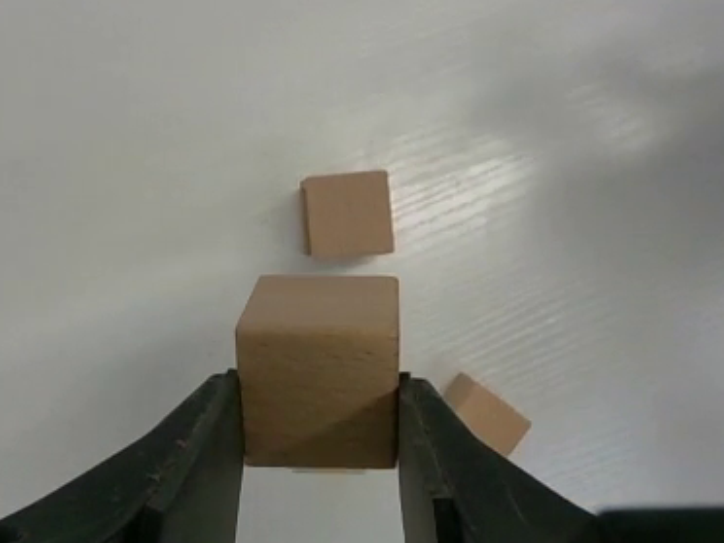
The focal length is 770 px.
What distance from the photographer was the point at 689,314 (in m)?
0.337

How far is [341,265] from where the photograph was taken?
331mm

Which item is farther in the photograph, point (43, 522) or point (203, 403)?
point (203, 403)

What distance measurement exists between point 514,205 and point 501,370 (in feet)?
0.238

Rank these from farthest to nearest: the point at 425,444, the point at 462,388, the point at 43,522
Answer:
1. the point at 462,388
2. the point at 425,444
3. the point at 43,522

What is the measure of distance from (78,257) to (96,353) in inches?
1.64

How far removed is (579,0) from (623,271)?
4.68 inches

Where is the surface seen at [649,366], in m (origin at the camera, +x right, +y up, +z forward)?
(0.127, -0.042, 0.337)

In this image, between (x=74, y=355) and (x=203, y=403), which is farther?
(x=74, y=355)

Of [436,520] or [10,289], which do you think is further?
[10,289]

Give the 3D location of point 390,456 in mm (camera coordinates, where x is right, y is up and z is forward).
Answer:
(5, -35, 143)

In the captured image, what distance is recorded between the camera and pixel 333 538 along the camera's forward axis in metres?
0.332

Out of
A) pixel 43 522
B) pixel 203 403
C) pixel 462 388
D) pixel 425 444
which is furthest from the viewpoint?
pixel 462 388

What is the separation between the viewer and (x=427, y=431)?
0.107m

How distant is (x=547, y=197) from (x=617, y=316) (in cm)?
6.1

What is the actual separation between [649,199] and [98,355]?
0.249 metres

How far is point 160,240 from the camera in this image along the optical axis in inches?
12.85

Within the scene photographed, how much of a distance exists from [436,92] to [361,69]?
0.112ft

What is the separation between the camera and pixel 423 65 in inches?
13.01

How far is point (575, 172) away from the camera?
1.096 ft

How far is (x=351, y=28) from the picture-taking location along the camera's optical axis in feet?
1.079

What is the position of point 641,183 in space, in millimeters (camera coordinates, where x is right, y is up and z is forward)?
(122, 38, 336)

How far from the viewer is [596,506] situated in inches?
13.26
